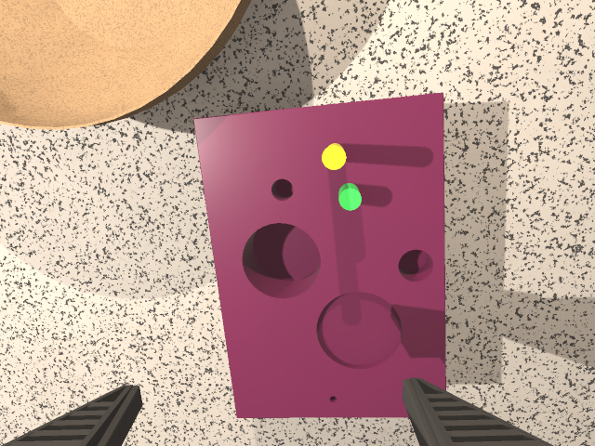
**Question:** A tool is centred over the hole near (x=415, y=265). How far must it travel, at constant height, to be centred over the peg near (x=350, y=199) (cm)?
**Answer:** 5.9

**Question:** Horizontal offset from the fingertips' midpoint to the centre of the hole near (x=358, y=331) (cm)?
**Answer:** 5.3

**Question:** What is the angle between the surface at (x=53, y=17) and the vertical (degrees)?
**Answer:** 49

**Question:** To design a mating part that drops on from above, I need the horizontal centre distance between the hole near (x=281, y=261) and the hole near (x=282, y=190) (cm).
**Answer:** 4.5

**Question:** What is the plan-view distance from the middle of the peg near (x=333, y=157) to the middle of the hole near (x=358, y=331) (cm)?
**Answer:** 11.2

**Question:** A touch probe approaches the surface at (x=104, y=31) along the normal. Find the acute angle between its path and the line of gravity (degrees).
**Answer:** 0

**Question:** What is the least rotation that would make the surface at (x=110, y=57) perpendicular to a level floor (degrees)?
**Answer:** 49

